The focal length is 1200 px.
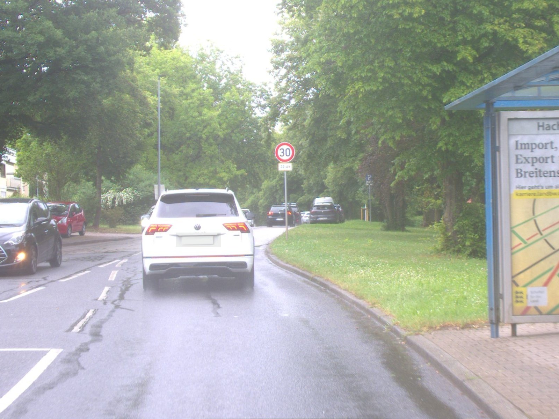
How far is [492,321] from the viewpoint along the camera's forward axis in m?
12.4

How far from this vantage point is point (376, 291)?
53.5 feet

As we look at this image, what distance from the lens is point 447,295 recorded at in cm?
1475

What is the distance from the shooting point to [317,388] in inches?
366

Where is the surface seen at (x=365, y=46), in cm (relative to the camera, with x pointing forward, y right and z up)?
(2762, 198, 375)

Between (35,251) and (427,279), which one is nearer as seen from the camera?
(427,279)

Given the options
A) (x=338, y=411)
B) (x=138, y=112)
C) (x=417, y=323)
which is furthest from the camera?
(x=138, y=112)

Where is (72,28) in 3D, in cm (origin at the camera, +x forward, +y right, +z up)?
(4297, -744, 645)

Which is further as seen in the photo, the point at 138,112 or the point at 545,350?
the point at 138,112

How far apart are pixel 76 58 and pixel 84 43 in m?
0.82

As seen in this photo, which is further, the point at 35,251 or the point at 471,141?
the point at 35,251

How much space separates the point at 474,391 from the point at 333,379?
4.37ft

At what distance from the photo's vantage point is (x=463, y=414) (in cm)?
827

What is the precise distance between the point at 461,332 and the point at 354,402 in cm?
360

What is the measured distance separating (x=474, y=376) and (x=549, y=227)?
2742mm

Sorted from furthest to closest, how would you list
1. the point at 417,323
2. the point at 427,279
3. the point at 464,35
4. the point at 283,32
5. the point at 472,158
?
the point at 283,32 → the point at 472,158 → the point at 464,35 → the point at 427,279 → the point at 417,323

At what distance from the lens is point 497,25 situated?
2287cm

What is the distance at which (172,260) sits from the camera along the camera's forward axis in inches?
717

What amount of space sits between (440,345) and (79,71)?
33.4 metres

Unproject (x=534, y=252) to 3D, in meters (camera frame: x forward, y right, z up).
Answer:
(11.33, 2.42, -0.41)

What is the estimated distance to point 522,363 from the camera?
32.3 feet

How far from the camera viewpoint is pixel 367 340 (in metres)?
12.3

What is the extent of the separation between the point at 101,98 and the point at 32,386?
33887 mm
